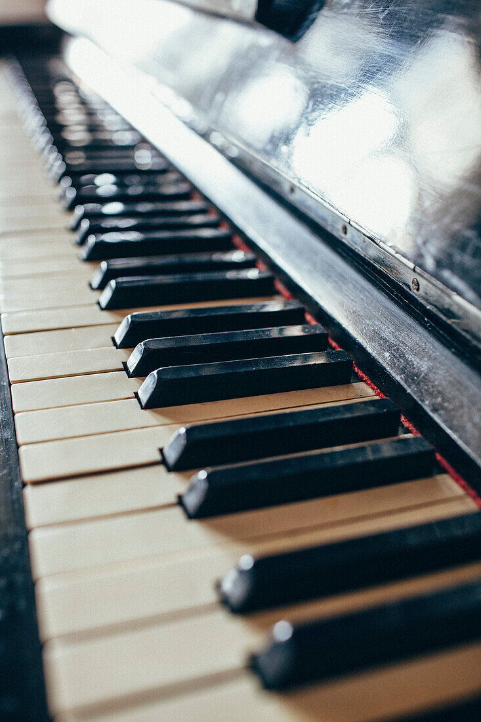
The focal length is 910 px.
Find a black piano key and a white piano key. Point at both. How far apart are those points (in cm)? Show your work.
Black piano key: at (305, 475), depth ≈ 31.8 cm
White piano key: at (190, 576), depth ≈ 28.9 cm
Gap across the image ≈ 4.8 cm
Depth gap = 31.8 - 28.9 = 2.9 cm
Distance = √(gap across the image² + depth gap²) = √(4.8² + 2.9²) = 5.6 cm
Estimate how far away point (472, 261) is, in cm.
30.7
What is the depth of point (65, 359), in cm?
39.3
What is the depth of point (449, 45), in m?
0.34
